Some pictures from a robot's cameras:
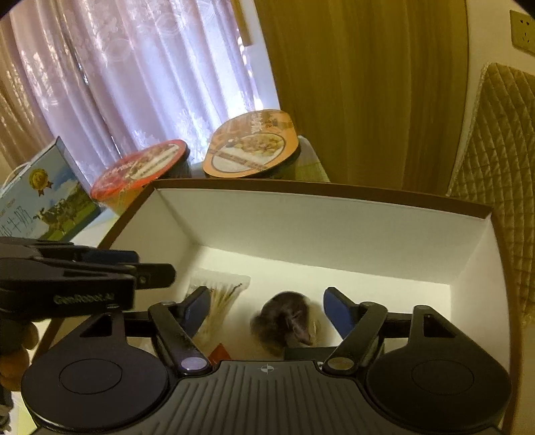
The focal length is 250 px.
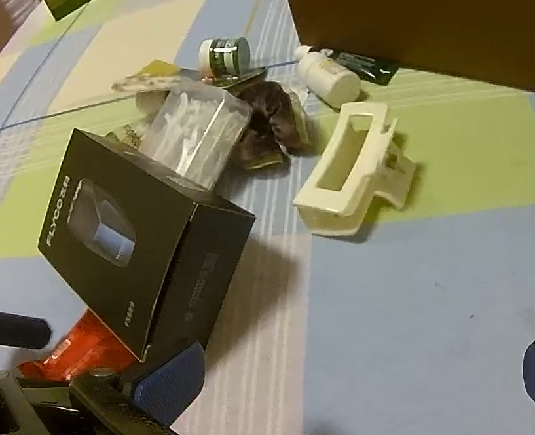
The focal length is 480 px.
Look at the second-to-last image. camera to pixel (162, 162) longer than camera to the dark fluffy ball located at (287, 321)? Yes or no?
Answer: Yes.
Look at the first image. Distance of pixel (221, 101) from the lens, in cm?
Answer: 110 centimetres.
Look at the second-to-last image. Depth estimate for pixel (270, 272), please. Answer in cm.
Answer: 28 centimetres.
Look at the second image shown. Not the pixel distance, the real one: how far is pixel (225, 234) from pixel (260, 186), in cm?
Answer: 9 centimetres.
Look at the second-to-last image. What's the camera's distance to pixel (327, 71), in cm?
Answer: 39 centimetres.
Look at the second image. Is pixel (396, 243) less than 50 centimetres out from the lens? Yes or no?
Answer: Yes.
